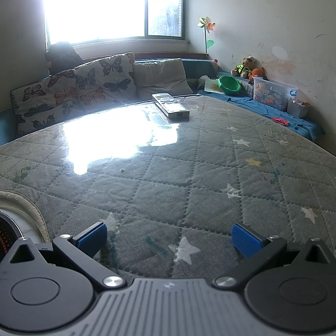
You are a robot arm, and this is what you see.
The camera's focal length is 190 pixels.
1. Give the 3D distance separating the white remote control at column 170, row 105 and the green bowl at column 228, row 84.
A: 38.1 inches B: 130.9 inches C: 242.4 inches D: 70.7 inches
D
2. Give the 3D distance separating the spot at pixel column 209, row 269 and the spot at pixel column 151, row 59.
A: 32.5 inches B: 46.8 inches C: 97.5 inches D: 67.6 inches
C
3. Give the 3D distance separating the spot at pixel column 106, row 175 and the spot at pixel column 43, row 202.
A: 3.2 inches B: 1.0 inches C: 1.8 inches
A
